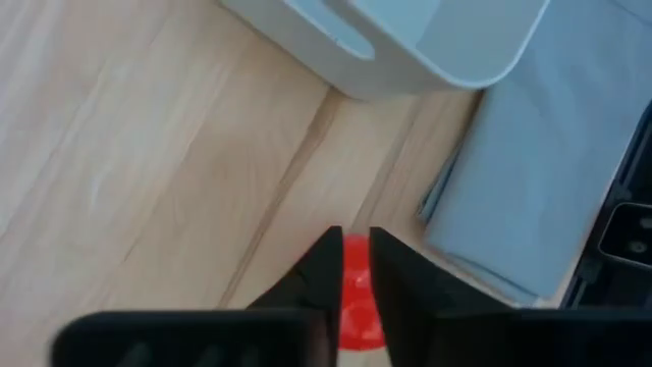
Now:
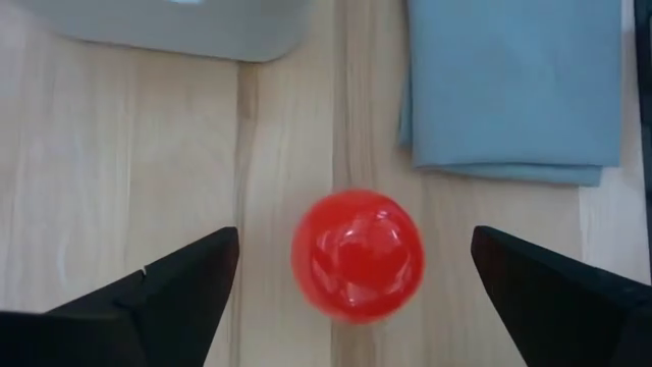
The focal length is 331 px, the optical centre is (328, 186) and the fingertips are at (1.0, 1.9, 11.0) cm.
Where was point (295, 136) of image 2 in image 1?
[344, 169]
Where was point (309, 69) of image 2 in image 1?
[379, 121]
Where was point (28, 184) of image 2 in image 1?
[98, 100]
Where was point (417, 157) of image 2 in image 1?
[428, 232]
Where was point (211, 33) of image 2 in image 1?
[327, 58]
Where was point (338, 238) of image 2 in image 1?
[352, 280]
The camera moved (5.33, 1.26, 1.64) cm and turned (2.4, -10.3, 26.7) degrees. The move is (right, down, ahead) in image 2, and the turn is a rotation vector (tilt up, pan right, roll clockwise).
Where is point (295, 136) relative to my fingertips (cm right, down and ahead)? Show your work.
Match in image 1: (344, 169)
Lens distortion: small
With the camera's turn undone = (344, 169) rotated by (-2.4, 10.3, -26.7) degrees = (396, 163)
Parallax in x = 396 − 295 = 101 px
Pixels from centre = 396 − 328 = 68 px
Depth = (focal length × move right − pixels from centre × move ahead) ÷ parallax = (331 × 5.33 − 68 × 1.64) ÷ 101 = (1764.23 − 111.52) ÷ 101 = 1652.71 ÷ 101 = 16.4 cm
Right of the camera = (x − centre x) × depth ÷ focal length = (295 − 328) × 16.4 ÷ 331 = -1.6 cm
Down from the camera = (y − centre y) × depth ÷ focal length = (136 − 186) × 16.4 ÷ 331 = -2.5 cm
From the fingertips = (right, down, depth) − fingertips = (-1.6, -2.5, 16.4) − (1.0, 1.9, 11.0) = (-2.6, -4.4, 5.4) cm
Between the fingers? no
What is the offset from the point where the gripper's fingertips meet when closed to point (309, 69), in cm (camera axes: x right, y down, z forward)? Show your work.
Match in image 1: (379, 121)
Lens distortion: small
With the camera's turn undone = (379, 121) rotated by (-2.4, 10.3, -26.7) degrees = (406, 103)
Parallax in x = 406 − 309 = 97 px
Pixels from centre = 406 − 328 = 78 px
Depth = (focal length × move right − pixels from centre × move ahead) ÷ parallax = (331 × 5.33 − 78 × 1.64) ÷ 97 = (1764.23 − 127.92) ÷ 97 = 1636.31 ÷ 97 = 16.9 cm
Right of the camera = (x − centre x) × depth ÷ focal length = (309 − 328) × 16.9 ÷ 331 = -1.0 cm
Down from the camera = (y − centre y) × depth ÷ focal length = (69 − 186) × 16.9 ÷ 331 = -6.0 cm
From the fingertips = (right, down, depth) − fingertips = (-1.0, -6.0, 16.9) − (1.0, 1.9, 11.0) = (-2.0, -7.9, 5.9) cm
Between the fingers? no
